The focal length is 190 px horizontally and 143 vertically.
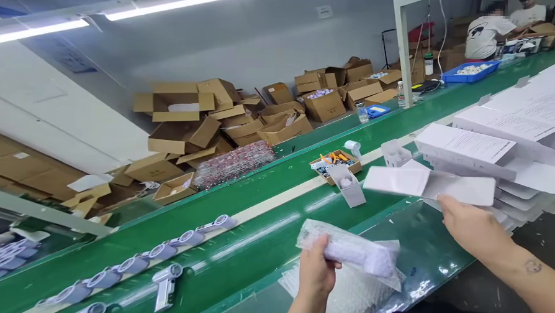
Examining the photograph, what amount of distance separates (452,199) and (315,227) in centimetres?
27.3

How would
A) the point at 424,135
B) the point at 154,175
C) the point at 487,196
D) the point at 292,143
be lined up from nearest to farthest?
the point at 487,196
the point at 424,135
the point at 292,143
the point at 154,175

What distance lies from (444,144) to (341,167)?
383mm

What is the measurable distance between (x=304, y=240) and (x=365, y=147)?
4.118 ft

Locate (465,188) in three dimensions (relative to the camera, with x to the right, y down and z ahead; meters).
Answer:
(0.349, 0.084, 0.285)

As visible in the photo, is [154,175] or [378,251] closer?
[378,251]

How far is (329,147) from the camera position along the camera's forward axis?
124.2 cm

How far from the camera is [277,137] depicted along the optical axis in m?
2.398

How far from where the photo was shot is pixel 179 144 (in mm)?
3068

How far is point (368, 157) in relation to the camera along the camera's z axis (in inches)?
35.76

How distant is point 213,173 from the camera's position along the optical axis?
4.281 ft

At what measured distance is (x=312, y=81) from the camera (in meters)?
3.539

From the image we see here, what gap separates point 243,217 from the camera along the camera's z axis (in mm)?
990

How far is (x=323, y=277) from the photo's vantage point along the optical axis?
34.9 centimetres

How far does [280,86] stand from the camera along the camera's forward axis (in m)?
4.115

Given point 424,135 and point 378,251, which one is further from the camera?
point 424,135

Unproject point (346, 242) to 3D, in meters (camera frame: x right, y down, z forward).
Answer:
(0.129, 0.220, 0.361)

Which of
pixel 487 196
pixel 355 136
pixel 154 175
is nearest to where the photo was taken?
pixel 487 196

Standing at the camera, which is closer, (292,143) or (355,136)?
(355,136)

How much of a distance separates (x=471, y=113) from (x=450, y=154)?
15.3 cm

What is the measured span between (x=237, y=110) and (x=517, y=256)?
10.202 feet

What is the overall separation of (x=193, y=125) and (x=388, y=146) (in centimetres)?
301.8

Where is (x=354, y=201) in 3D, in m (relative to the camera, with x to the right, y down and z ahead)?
(0.287, 0.227, 0.700)
